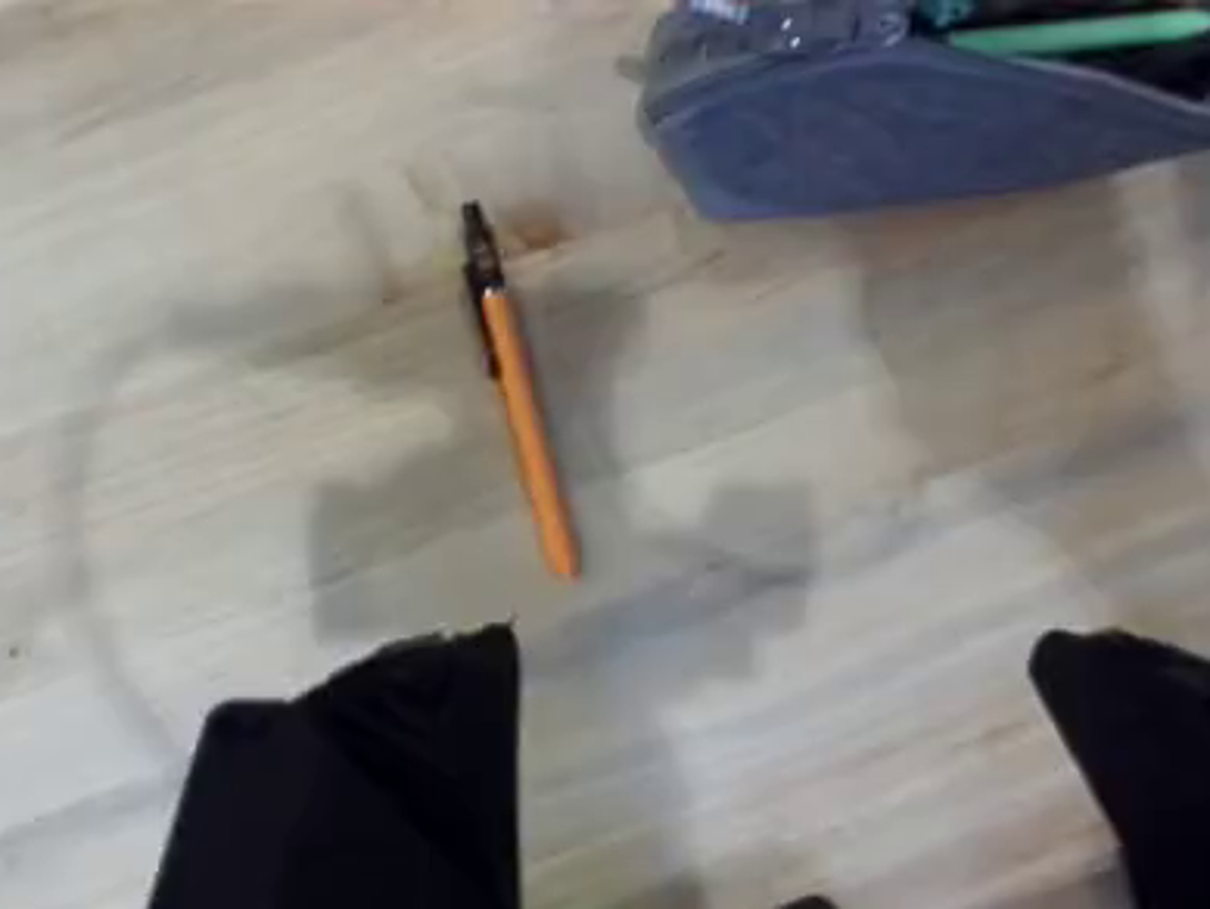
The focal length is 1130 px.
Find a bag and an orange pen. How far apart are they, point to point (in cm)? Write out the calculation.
Bag: at (953, 113), depth: about 36.6 cm
Orange pen: at (524, 393), depth: about 42.8 cm
Offset in the image plane: about 16.0 cm
Depth offset = 42.8 - 36.6 = 6.2 cm
Straight-line distance = sqrt(offset in the image plane^2 + depth offset^2) = sqrt(16.0^2 + 6.2^2) = 17.2 cm
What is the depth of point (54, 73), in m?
0.40
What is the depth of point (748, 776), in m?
0.47
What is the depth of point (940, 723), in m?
0.47
